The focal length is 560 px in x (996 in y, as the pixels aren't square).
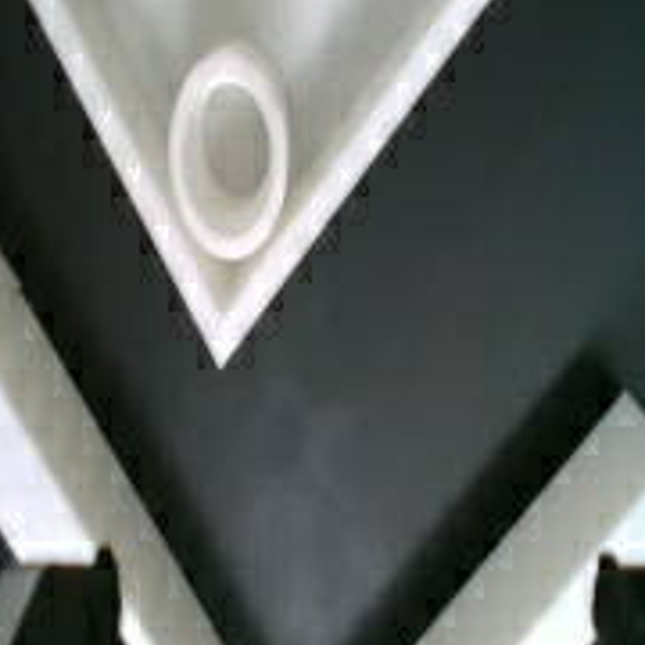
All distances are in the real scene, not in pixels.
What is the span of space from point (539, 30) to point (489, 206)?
0.035m

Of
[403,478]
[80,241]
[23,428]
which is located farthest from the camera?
[403,478]

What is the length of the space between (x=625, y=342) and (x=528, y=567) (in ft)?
0.189

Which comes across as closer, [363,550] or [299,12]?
[299,12]

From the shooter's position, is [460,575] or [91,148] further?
[460,575]

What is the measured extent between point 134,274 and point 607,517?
16.3cm

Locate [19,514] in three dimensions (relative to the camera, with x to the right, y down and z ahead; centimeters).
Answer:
(-9.1, 3.3, 17.1)

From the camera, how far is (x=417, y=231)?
19.3 cm

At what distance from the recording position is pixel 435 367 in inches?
7.97

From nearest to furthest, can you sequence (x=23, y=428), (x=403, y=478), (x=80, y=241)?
(x=23, y=428) < (x=80, y=241) < (x=403, y=478)

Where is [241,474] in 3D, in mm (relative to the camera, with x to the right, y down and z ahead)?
(-29, 31, 207)

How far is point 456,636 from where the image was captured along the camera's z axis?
0.207 metres

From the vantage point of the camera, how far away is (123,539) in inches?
7.50

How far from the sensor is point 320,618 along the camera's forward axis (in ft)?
0.716

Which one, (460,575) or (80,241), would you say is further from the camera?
(460,575)

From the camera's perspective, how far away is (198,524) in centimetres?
20.9

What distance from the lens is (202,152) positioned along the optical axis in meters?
0.174

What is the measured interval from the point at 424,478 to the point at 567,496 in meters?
0.049

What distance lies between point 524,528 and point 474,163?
0.077m

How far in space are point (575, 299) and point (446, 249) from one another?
4.8 cm

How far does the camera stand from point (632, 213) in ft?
0.643

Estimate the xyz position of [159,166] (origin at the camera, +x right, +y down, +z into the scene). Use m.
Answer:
(-0.048, -0.026, 0.167)

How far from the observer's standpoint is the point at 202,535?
8.27 inches
